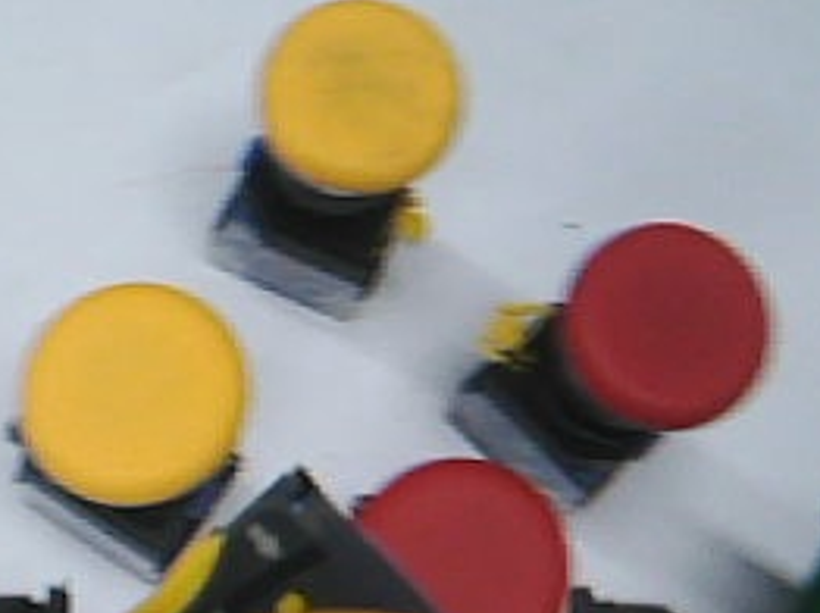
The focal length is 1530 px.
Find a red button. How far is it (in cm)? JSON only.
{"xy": [665, 314], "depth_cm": 26.8}
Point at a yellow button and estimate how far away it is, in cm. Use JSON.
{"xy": [136, 389], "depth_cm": 25.3}
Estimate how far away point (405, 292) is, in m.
0.345
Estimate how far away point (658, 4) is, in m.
0.377
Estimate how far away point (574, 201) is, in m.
0.357
